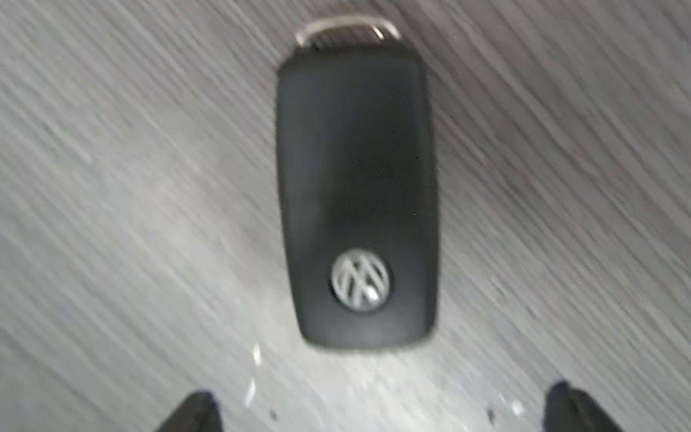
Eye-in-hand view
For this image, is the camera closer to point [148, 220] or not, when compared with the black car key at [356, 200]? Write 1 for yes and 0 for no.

0

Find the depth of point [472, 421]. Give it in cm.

13.9

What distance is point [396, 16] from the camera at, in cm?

10.7

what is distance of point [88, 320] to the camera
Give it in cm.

13.7

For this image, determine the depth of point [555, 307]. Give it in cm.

12.7

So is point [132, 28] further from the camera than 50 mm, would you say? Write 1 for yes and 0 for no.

1

